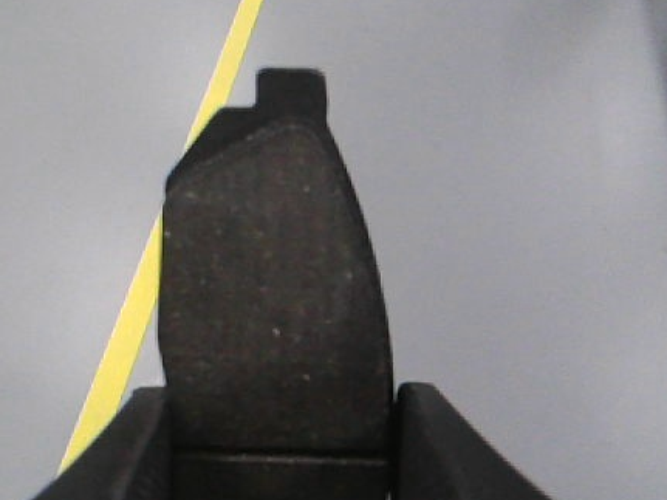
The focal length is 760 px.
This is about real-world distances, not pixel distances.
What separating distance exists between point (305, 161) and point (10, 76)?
201.0 cm

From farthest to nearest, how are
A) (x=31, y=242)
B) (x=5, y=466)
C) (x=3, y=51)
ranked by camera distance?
(x=3, y=51)
(x=31, y=242)
(x=5, y=466)

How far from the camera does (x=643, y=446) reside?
1208 mm

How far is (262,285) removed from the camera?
11.4 cm

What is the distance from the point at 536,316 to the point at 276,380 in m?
1.257

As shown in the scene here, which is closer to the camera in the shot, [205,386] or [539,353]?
[205,386]

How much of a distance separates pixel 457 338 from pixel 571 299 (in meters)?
0.215

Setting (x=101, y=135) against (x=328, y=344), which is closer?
(x=328, y=344)

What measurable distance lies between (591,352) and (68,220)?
1.042 metres

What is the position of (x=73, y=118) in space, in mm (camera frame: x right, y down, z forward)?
(-597, -303, 1726)

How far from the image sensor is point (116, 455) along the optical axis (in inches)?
3.76

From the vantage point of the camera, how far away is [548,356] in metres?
1.291

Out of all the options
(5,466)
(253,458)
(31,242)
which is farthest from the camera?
(31,242)

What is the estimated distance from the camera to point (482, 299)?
45.85 inches

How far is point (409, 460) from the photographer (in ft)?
0.355

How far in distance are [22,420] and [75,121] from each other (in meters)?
0.743

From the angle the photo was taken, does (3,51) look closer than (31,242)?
No

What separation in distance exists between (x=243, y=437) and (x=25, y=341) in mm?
1392

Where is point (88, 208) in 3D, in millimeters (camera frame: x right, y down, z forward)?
(-519, -89, 1595)

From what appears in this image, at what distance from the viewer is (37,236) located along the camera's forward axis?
5.035 feet

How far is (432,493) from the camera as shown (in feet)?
0.319

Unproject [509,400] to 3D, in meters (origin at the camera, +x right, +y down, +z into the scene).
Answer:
(0.270, 0.232, 1.199)

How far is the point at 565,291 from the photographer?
1.211m
